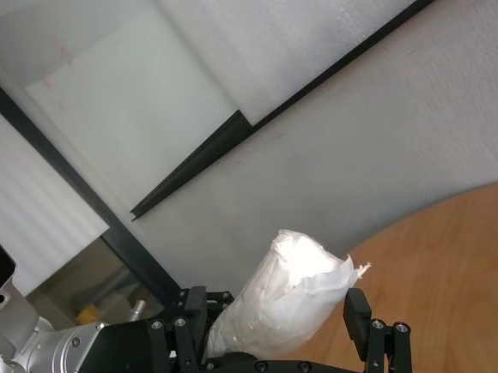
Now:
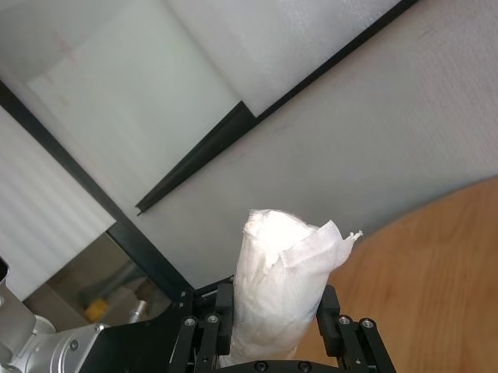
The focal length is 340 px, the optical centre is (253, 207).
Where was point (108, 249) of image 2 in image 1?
[101, 254]
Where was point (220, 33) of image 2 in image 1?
[219, 45]
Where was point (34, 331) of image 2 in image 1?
[36, 328]
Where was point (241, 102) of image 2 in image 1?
[238, 111]
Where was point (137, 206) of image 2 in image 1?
[132, 211]
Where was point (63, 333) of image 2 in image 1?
[63, 331]
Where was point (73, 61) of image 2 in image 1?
[72, 67]
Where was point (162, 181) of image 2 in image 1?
[158, 187]
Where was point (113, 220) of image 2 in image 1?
[107, 226]
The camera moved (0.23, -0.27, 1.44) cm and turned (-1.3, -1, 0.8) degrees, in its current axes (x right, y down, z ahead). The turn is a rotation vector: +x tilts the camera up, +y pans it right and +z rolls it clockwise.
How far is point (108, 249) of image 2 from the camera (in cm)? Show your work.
Same point in image 1: (101, 254)
Lens distortion: small
Without the rotation = (101, 254) rotated by (1.3, 1, -0.8) degrees = (109, 248)
Disparity in x = 109 - 108 = 1 px, too small to triangulate
Estimated depth ≈ 255.5 cm
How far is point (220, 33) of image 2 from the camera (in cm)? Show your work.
Same point in image 1: (219, 45)
Lens distortion: small
Without the rotation = (219, 45) rotated by (1.3, 1, -0.8) degrees = (222, 36)
Disparity in y = 36 - 33 = 3 px, too small to triangulate
Estimated depth ≈ 55.3 cm
